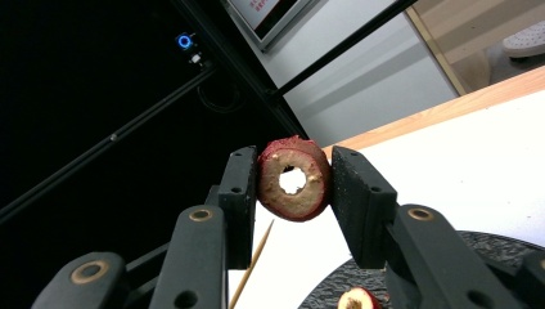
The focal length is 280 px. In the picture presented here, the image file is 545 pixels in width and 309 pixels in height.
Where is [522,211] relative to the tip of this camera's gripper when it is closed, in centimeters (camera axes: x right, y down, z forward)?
(16.2, 3.3, 7.6)

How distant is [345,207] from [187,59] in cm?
153.4

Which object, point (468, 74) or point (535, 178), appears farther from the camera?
point (468, 74)

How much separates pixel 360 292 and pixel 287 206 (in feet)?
0.442

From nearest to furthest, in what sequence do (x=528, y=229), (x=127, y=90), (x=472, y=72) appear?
(x=528, y=229), (x=127, y=90), (x=472, y=72)

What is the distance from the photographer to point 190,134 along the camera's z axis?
137.8cm

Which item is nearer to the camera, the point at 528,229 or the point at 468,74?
the point at 528,229

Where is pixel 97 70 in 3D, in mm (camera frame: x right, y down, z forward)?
(-747, -358, 1185)

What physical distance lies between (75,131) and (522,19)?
6.009ft

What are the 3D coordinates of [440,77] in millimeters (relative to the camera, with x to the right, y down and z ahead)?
(796, -359, 1311)

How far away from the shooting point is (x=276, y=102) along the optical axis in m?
1.558

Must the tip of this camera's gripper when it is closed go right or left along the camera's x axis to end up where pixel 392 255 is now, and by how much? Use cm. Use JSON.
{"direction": "right", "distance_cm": 2.1}

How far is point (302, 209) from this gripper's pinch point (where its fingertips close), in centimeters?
2.3

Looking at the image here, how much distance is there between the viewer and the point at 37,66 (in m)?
1.067

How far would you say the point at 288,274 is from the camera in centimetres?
31.4

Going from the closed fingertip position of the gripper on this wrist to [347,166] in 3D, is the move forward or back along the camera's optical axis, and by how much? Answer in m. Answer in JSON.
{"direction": "back", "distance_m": 0.027}

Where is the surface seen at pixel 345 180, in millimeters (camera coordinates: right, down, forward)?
(23, 8, 88)

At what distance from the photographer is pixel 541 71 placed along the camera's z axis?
0.313 metres

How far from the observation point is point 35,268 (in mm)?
957

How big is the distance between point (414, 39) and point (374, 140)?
3.541ft

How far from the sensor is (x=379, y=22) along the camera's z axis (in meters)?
1.019

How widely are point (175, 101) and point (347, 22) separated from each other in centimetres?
93.8

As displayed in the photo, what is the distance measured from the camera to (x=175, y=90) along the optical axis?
4.452 feet

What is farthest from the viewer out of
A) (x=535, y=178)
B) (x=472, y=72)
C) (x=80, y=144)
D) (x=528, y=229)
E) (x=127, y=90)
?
(x=472, y=72)

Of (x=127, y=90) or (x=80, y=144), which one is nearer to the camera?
(x=80, y=144)

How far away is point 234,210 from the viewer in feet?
0.239

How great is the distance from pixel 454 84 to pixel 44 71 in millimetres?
1755
